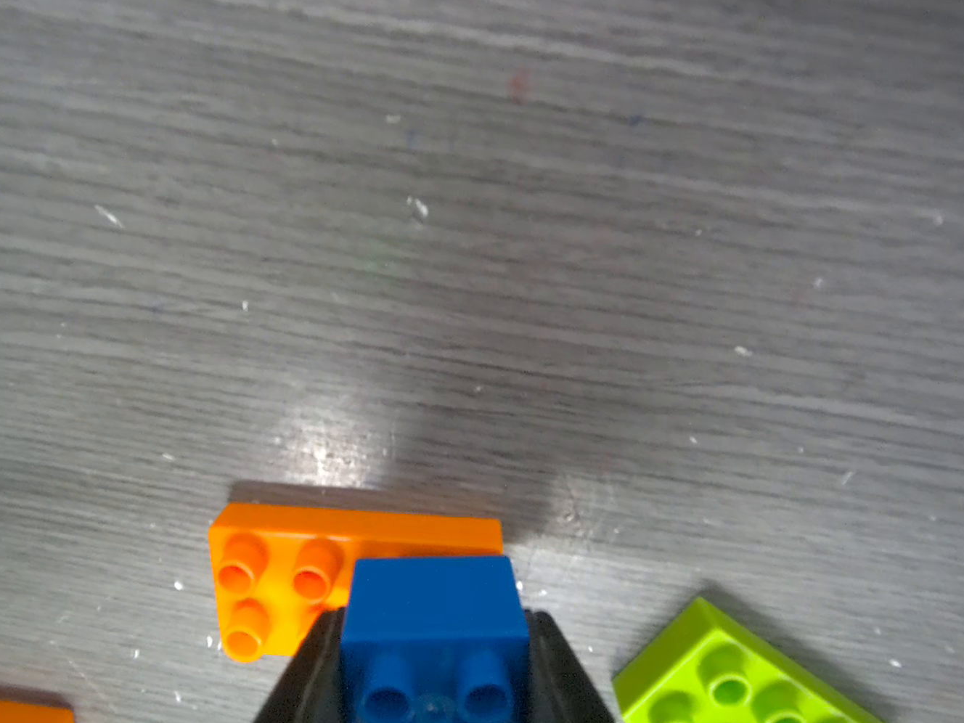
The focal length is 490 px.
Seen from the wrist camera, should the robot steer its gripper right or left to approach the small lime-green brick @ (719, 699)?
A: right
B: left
A: right
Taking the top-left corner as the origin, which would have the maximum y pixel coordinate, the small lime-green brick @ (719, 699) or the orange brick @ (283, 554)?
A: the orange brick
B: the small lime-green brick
B: the small lime-green brick
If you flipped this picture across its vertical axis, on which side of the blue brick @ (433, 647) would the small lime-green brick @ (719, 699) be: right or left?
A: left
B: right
A: left
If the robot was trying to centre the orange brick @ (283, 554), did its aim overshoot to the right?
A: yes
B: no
A: yes
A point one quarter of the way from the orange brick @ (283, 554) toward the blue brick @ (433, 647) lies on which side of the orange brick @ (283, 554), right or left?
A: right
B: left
A: right
